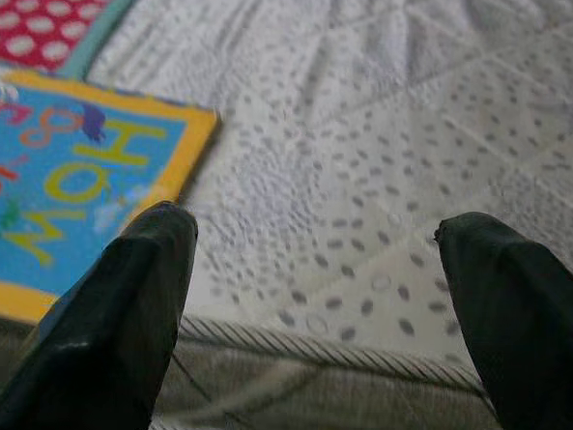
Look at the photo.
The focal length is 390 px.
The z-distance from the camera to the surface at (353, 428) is 19.1 cm.
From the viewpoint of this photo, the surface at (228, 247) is 21.1 cm away.
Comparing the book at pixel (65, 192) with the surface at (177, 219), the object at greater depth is the book at pixel (65, 192).
